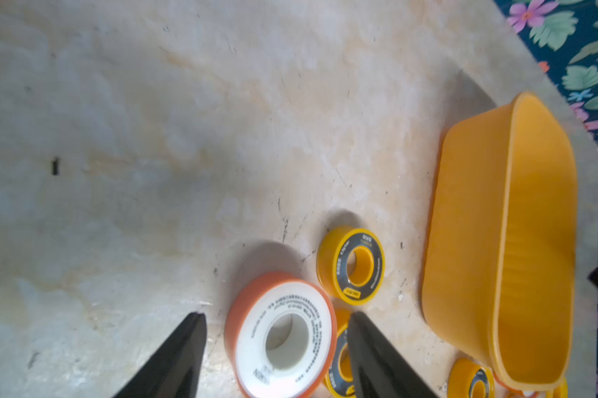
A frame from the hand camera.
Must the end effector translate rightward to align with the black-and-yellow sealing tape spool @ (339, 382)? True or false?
True.
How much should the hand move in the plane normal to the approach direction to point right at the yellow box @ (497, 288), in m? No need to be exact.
Right by 0.16 meters, down by 0.05 meters.
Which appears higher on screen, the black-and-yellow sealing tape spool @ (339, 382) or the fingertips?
The fingertips.
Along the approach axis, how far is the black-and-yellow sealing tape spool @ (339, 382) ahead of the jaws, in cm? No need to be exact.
Around 3 centimeters.
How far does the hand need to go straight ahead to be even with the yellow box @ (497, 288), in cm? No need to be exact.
Around 6 centimeters.
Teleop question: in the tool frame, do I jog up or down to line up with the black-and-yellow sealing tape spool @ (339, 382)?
Down.
